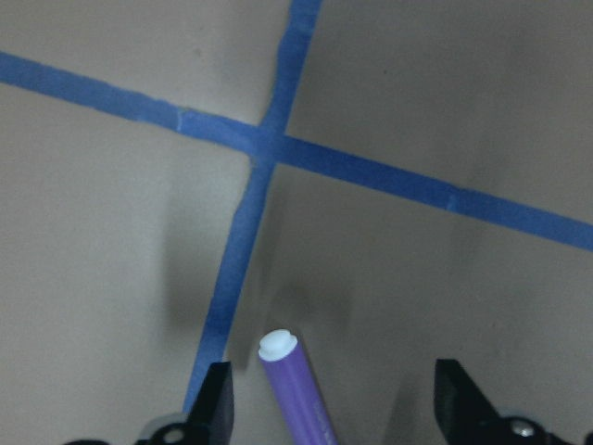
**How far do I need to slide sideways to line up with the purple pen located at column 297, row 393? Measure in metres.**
left 0.013m

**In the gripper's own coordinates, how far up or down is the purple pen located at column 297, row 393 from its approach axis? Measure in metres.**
down 0.007m

